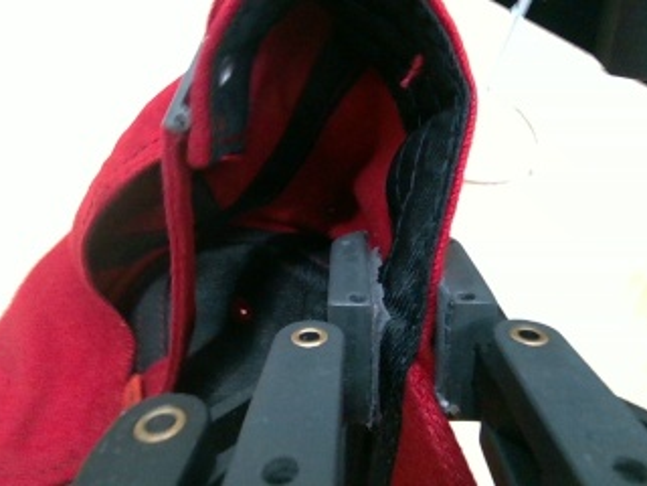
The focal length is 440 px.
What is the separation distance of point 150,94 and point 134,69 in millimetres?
32

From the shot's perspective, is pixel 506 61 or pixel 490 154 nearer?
pixel 490 154

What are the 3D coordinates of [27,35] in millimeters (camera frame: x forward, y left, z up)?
(340, 222, 156)

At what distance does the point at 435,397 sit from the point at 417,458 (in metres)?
0.011

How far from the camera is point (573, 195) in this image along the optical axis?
11.93 inches

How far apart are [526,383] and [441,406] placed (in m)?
0.023

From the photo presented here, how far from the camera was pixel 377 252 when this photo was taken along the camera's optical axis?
10.3cm

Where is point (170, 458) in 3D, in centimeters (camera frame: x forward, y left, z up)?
(5.0, 1.7, -2.4)

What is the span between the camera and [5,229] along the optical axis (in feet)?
0.766

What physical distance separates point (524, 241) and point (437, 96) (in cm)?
21.5

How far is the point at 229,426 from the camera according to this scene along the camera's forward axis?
0.065 m

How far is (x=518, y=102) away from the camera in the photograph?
369 millimetres

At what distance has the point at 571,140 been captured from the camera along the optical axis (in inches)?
13.55

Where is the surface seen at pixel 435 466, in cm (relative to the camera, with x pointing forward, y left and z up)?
(7.2, -1.9, -3.8)

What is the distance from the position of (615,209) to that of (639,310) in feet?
0.280

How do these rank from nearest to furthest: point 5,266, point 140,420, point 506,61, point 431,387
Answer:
point 140,420
point 431,387
point 5,266
point 506,61

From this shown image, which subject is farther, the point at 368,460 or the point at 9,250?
the point at 9,250

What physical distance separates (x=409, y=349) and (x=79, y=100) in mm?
307

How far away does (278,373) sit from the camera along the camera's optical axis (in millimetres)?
63

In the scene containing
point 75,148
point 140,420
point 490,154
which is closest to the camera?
point 140,420

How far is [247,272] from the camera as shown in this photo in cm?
17.0

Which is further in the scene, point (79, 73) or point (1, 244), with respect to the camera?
point (79, 73)

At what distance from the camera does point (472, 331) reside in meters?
0.076
